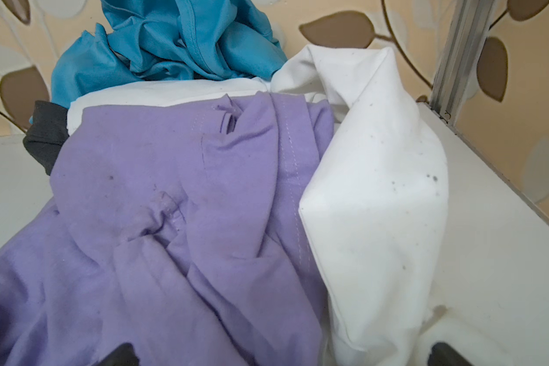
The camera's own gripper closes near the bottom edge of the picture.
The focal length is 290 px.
How far would the fingers have to move in a straight line to touch the turquoise garment at 191,29? In cm, please. Distance from the fingertips to the turquoise garment at 191,29: 29.1 centimetres.
How far ahead of your fingertips is the lavender garment at 162,256, counting only the way the gripper faces? In cm, please. The approach depth from the fingertips to the lavender garment at 162,256 is about 6.2 centimetres.
Report the horizontal and vertical correction that brings the gripper in line with the cloth at 45,138. In cm, please. The sideways and vertical offset from the gripper's axis to the cloth at 45,138 is 21.0 centimetres to the left and 0.9 centimetres up.
How far do the fingertips need to slide left or right to match up with the lavender garment at 162,256? In cm, please. Lining my fingers up with the lavender garment at 162,256 takes a sideways move of 6.1 centimetres to the left.
How far forward must the end effector still travel before its fingertips draw even with the cloth at 45,138? In cm, please. Along where the gripper points, the separation between its tips and the cloth at 45,138 is 19.7 centimetres.
